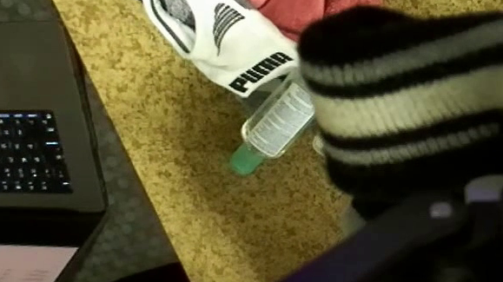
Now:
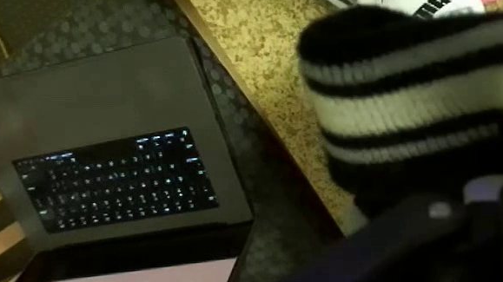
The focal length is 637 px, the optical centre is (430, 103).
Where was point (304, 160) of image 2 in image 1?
[145, 172]
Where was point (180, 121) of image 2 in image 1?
[45, 103]
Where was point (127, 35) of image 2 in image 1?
[4, 9]
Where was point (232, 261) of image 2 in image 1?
[73, 250]
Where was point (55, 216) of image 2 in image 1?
out of view
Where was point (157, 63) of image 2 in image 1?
[31, 44]
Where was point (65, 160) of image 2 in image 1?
out of view
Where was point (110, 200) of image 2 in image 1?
out of view
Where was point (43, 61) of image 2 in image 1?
out of view
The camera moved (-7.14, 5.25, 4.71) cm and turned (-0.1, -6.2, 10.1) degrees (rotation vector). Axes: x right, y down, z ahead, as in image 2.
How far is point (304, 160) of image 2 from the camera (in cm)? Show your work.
In image 1: (145, 172)
Lens distortion: small
With the camera's turn undone = (145, 172) rotated by (0.1, 6.2, -10.1) degrees = (239, 209)
Shift in x = 239 - 304 = -65 px
Pixels from centre = 239 - 430 = -191 px
Depth = (focal length * move right - pixels from centre * move ahead) / shift = (637 * (-7.14) - (-191) * 4.71) / (-65) = (-4548.18 - (-899.61)) / (-65) = -3648.57 / (-65) = 56.1 cm
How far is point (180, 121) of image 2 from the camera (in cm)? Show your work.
In image 1: (45, 103)
Lens distortion: small
With the camera's turn undone = (45, 103) rotated by (0.1, 6.2, -10.1) degrees = (139, 160)
Shift in x = 139 - 180 = -41 px
Pixels from centre = 139 - 430 = -291 px
Depth = (focal length * move right - pixels from centre * move ahead) / shift = (637 * (-7.14) - (-291) * 4.71) / (-41) = (-4548.18 - (-1370.61)) / (-41) = -3177.57 / (-41) = 77.5 cm
